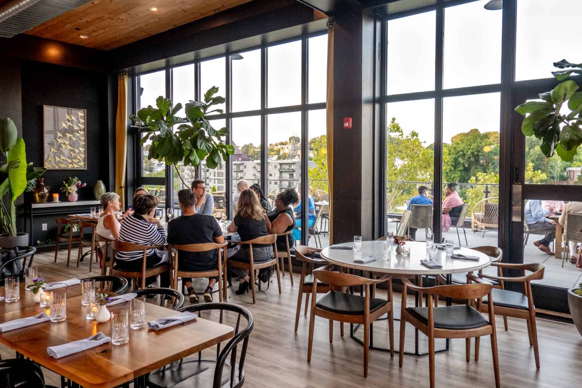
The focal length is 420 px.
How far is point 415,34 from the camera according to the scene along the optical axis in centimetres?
519

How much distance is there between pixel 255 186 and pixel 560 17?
4.36 metres

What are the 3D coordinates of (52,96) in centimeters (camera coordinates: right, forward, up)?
(-469, 833, 193)

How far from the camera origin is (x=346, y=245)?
4.15 m

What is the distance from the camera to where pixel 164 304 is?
4.80 m

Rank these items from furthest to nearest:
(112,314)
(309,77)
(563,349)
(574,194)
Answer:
(309,77) → (574,194) → (563,349) → (112,314)

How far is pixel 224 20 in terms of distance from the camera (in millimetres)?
6550

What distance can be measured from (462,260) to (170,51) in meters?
6.17

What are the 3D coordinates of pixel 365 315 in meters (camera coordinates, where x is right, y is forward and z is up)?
(0.55, 3.07, -0.90)

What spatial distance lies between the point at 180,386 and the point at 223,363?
1.11 feet

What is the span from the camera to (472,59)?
475cm

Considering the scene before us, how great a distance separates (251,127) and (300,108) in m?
1.07

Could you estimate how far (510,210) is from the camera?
4.52 metres

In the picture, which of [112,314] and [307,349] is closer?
[112,314]

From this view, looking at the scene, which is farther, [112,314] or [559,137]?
[559,137]

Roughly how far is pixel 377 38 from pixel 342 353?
3.91 metres

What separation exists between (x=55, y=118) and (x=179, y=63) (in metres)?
2.71

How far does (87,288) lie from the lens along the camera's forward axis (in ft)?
8.04

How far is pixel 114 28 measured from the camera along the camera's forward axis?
285 inches

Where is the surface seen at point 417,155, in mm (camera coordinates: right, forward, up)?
(1609, 5226, 494)

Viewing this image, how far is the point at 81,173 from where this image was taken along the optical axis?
28.7 ft

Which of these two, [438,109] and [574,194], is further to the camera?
[438,109]

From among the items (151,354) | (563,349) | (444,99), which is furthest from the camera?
(444,99)
